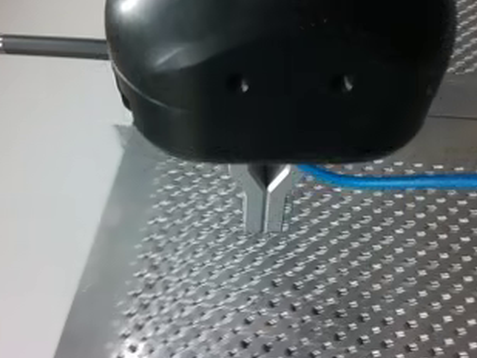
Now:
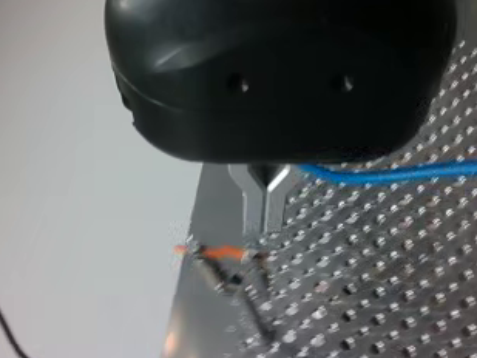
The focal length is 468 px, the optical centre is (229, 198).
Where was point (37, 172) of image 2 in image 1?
out of view
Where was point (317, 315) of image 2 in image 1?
out of view
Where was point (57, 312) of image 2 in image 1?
out of view
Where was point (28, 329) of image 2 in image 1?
out of view
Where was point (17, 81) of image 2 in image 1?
out of view
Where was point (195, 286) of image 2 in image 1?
out of view
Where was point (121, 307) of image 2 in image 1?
out of view
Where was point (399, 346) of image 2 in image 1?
out of view
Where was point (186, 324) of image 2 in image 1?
out of view
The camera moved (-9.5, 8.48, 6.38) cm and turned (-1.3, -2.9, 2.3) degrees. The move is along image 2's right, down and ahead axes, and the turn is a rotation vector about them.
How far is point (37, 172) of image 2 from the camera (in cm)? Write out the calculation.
In image 1: out of view, so can't triangulate
Estimated depth ≈ 46.7 cm
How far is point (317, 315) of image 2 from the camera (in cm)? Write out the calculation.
In image 1: out of view, so can't triangulate
Estimated depth ≈ 34.3 cm
